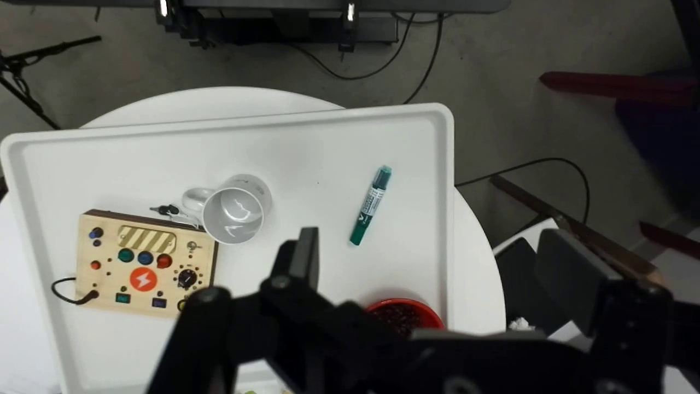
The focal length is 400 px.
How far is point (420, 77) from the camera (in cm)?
140.4
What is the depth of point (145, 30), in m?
1.312
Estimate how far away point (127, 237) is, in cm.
59.9
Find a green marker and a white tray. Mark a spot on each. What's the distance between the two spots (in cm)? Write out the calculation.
Green marker: at (375, 193), depth ≈ 63.2 cm
White tray: at (112, 168), depth ≈ 60.6 cm
Difference in the image plane ≈ 39.9 cm
Depth difference = 63.2 − 60.6 = 2.6 cm
Distance = √(difference in the image plane² + depth difference²) = √(39.9² + 2.6²) = 40.0 cm
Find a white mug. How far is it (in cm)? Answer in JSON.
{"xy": [229, 207], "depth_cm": 62.1}
